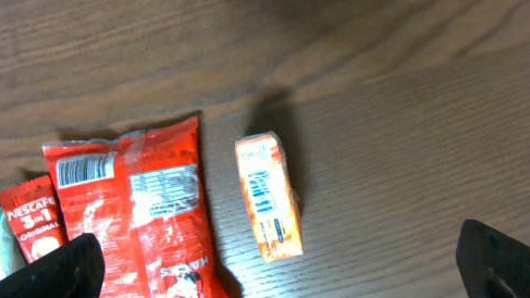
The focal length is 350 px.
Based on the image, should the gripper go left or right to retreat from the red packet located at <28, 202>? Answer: right
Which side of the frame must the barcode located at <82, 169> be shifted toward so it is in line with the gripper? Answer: right
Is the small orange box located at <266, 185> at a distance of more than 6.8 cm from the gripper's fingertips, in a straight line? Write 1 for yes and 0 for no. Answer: 1
